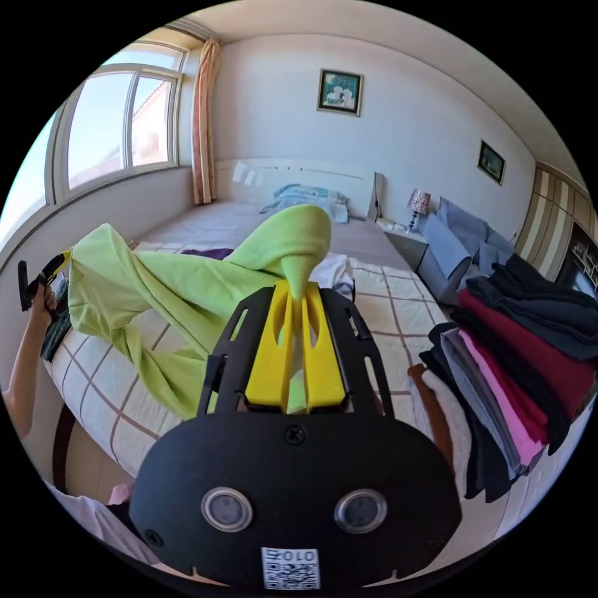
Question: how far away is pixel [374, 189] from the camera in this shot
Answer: 64 inches

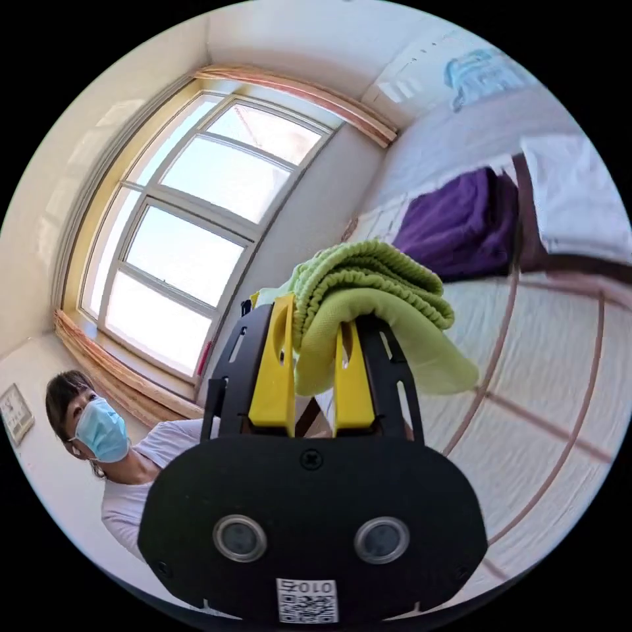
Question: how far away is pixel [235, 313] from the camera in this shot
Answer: 52 inches

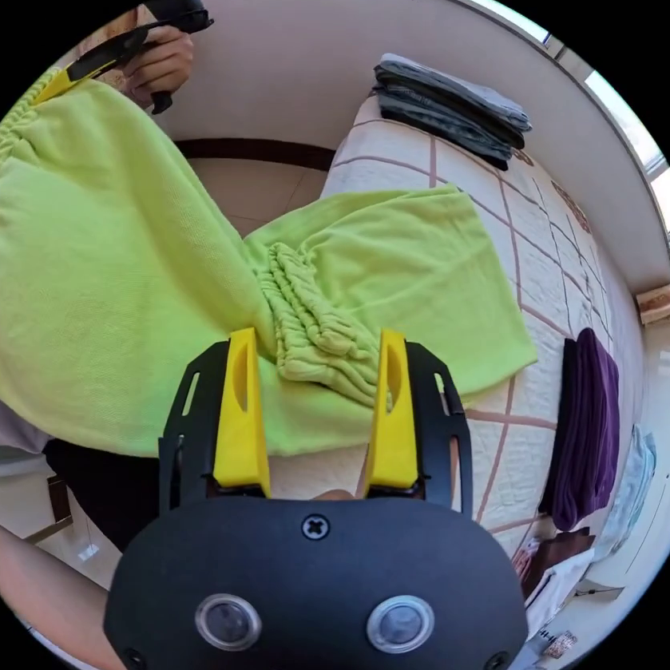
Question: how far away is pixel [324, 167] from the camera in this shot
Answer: 40 inches

